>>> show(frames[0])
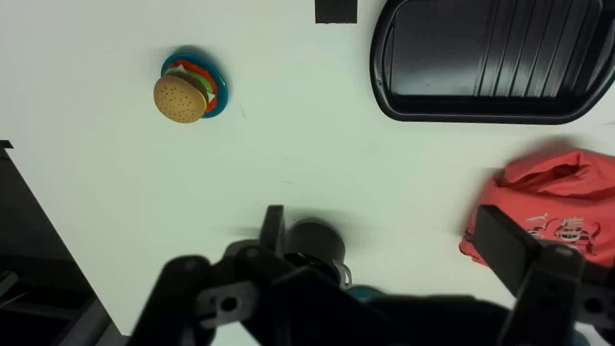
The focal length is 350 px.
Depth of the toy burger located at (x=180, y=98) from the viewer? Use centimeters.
44.5 cm
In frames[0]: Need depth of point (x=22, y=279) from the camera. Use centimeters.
229.5 cm
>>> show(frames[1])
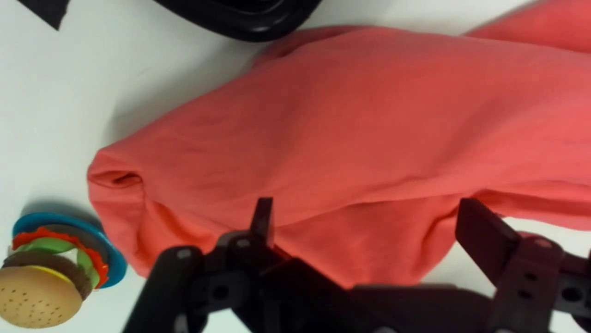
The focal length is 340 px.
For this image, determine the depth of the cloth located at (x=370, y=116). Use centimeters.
16.8 cm
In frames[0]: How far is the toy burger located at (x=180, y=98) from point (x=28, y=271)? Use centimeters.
253.9 cm
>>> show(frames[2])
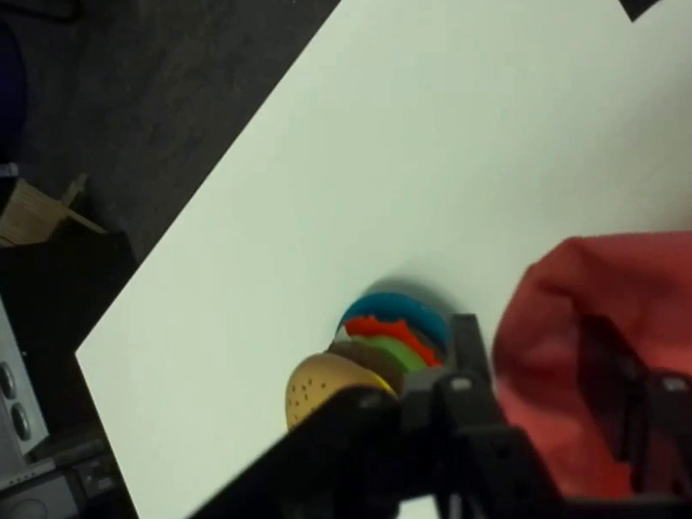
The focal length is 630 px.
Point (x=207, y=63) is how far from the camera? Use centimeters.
181.3 cm
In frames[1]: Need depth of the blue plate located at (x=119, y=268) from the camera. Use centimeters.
30.5 cm
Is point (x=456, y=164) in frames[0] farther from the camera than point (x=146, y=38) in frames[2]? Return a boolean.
false
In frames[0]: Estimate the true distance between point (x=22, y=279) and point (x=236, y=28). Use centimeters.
270.2 cm
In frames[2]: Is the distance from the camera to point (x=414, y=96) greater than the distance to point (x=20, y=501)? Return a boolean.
false
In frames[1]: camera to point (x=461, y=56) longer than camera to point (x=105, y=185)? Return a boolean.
false
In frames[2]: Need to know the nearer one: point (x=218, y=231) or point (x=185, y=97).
point (x=218, y=231)
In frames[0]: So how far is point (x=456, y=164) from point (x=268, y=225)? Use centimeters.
43.3 cm
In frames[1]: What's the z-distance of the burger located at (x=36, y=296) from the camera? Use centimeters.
24.7 cm
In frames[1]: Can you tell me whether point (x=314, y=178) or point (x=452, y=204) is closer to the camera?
point (x=314, y=178)
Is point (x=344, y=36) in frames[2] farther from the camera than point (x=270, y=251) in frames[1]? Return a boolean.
true
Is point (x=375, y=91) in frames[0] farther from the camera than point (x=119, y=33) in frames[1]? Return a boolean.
true
